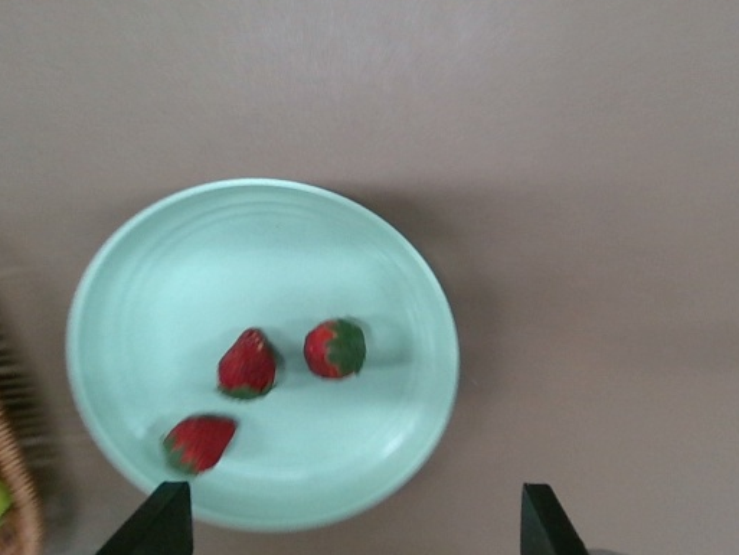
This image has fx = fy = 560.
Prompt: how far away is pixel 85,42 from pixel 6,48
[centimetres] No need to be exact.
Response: 4

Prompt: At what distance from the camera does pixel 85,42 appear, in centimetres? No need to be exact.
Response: 27

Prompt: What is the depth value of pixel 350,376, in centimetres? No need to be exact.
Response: 31

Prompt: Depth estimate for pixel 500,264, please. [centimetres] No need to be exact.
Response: 30

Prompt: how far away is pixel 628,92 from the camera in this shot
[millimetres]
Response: 276

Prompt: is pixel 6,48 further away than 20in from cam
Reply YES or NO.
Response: NO

